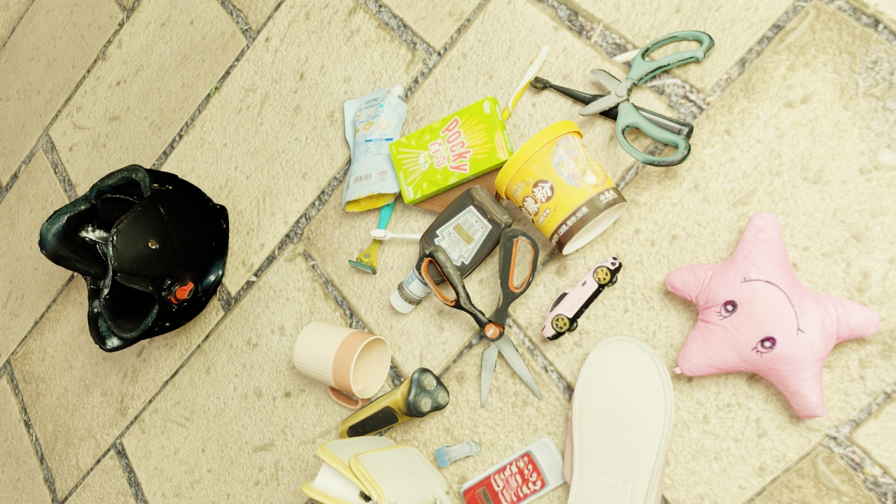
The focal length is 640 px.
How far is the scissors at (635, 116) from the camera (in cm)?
72.6
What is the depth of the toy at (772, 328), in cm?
63.6
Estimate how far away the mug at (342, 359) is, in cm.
86.5
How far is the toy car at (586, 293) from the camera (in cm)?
73.6
